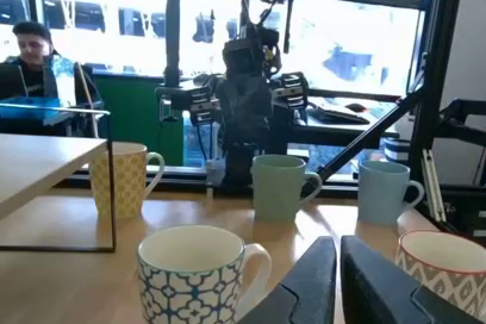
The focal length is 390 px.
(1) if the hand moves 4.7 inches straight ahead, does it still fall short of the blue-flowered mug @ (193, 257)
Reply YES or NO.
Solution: YES
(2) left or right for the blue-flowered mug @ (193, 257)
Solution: Left
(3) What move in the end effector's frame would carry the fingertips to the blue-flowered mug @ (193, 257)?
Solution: Left 3.8 inches, down 4.3 inches and forward 7.0 inches
